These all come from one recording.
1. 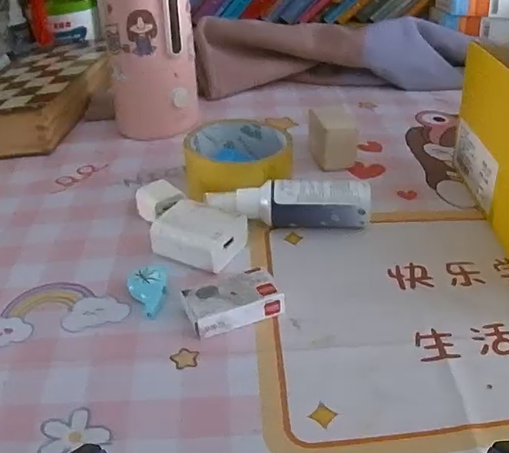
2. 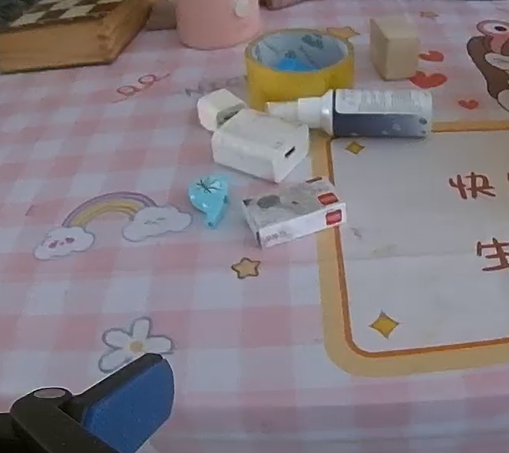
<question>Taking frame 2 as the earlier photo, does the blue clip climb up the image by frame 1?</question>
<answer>no</answer>
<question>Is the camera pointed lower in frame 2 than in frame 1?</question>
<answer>yes</answer>
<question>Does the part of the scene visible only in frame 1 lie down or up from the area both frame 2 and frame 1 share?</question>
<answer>up</answer>
